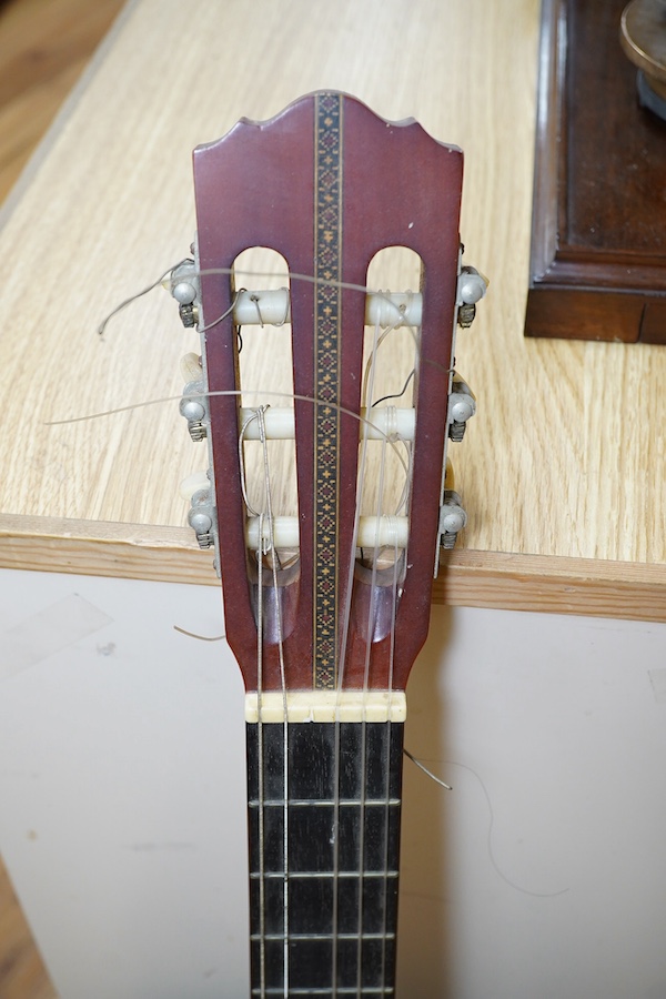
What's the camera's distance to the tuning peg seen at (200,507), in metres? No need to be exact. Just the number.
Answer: 0.52
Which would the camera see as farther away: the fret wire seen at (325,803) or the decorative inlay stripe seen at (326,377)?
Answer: fret wire
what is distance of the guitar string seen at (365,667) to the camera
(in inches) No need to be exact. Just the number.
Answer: 22
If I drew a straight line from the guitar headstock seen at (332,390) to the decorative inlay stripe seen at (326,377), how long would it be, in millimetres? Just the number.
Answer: 4
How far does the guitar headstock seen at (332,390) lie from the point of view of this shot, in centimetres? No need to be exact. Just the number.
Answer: 49
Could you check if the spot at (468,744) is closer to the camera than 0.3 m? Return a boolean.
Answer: false
